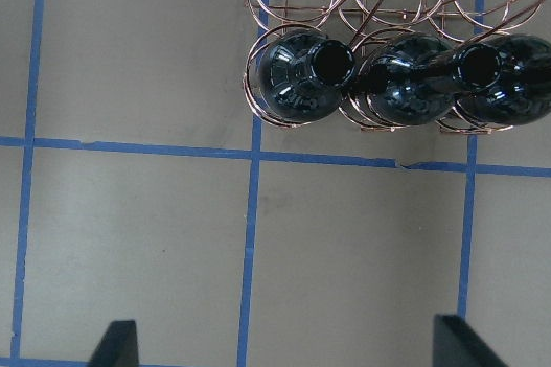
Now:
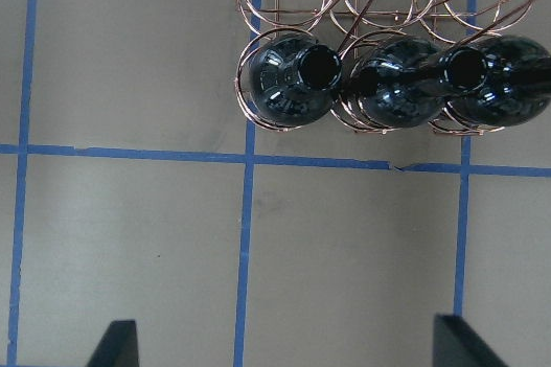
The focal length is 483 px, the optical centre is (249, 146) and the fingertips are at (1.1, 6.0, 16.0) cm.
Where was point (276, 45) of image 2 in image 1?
[286, 41]
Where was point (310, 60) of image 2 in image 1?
[323, 54]
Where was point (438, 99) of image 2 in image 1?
[448, 96]
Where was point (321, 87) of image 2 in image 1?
[334, 82]
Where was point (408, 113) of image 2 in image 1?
[418, 110]
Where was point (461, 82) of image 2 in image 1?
[474, 79]
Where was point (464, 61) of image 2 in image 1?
[478, 58]
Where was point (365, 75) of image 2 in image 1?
[375, 72]
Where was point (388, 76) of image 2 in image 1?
[398, 73]
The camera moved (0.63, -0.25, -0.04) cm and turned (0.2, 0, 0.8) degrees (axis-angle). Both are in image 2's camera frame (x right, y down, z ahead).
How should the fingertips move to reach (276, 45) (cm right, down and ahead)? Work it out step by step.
Match in image 1: (286, 41)
Lens distortion: small
Corrected for the turn = (286, 41) rotated by (-0.2, 0, -0.8) degrees = (285, 42)
Shift in x = 285 - 276 = 9 px, too small to triangulate
Depth ≈ 36.4 cm
Right of the camera = (x - centre x) · depth / focal length = (276 - 249) · 36.4 / 483 = 2.0 cm
Down from the camera = (y - centre y) · depth / focal length = (45 - 146) · 36.4 / 483 = -7.6 cm
From the fingertips = (right, down, depth) - fingertips = (2.0, -7.6, 36.4) - (1.1, 6.0, 16.0) = (0.9, -13.6, 20.4) cm
Between the fingers? no
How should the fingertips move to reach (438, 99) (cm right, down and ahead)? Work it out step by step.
Match in image 1: (448, 96)
Lens distortion: small
Corrected for the turn = (448, 96) rotated by (-0.2, 0, -0.8) degrees = (447, 95)
Shift in x = 447 - 438 = 9 px, too small to triangulate
Depth ≈ 34.7 cm
Right of the camera = (x - centre x) · depth / focal length = (438 - 249) · 34.7 / 483 = 13.6 cm
Down from the camera = (y - centre y) · depth / focal length = (99 - 146) · 34.7 / 483 = -3.4 cm
From the fingertips = (right, down, depth) - fingertips = (13.6, -3.4, 34.7) - (1.1, 6.0, 16.0) = (12.5, -9.4, 18.7) cm
Between the fingers? no
